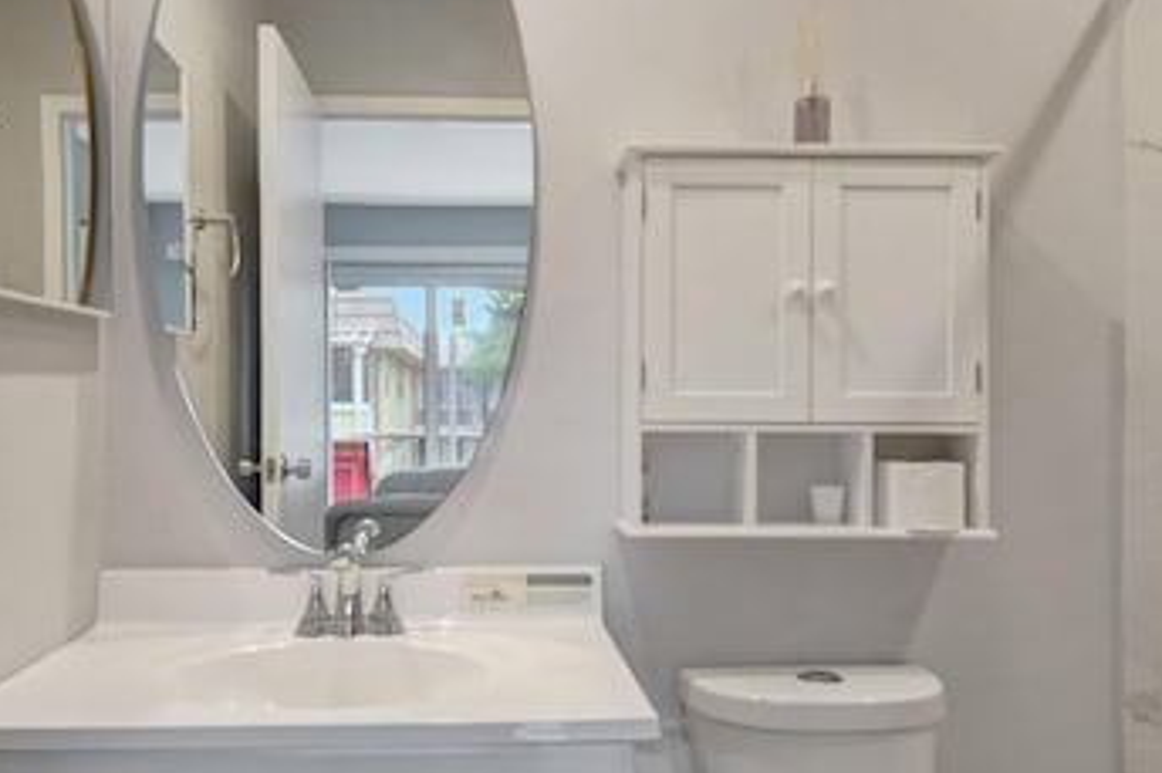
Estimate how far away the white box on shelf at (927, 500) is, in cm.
151.5
